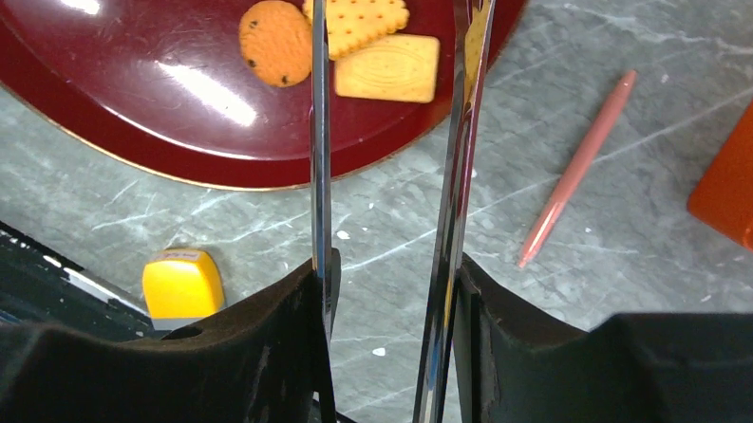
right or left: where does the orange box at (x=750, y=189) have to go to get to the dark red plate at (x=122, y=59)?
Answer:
left
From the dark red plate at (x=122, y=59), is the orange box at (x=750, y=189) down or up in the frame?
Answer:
down
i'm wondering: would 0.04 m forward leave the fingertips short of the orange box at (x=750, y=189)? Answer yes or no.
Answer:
yes
